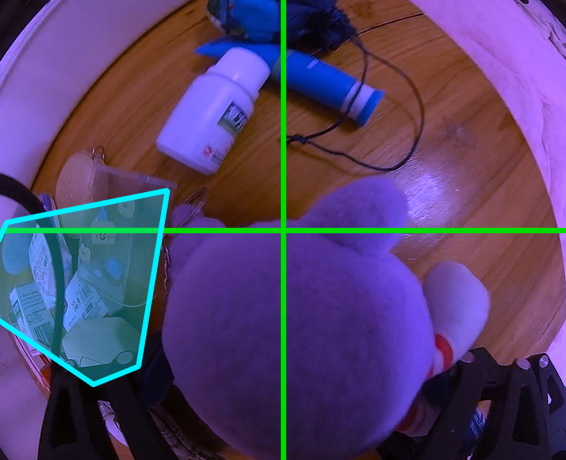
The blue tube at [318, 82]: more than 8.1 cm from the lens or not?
yes
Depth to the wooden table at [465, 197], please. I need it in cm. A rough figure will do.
Looks like 14 cm.
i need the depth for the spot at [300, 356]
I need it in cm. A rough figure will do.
Its depth is about 5 cm.
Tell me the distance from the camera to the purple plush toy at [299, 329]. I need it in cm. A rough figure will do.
The camera is 5 cm from the purple plush toy at [299, 329].
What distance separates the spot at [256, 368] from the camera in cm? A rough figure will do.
It's 5 cm away.
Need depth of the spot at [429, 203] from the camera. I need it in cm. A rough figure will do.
About 14 cm from the camera.
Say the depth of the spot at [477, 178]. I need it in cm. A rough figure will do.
The spot at [477, 178] sits about 14 cm away.
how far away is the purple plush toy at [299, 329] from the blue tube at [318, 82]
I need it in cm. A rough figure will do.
roughly 15 cm
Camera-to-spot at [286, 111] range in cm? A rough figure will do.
I'd estimate 15 cm.
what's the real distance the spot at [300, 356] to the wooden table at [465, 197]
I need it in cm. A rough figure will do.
Somewhere around 17 cm.
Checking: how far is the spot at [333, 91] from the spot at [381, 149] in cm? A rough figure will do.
approx 5 cm
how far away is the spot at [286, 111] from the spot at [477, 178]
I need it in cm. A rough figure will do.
Around 16 cm, point to point.
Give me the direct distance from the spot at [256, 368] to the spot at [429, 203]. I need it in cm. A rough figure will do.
approx 15 cm
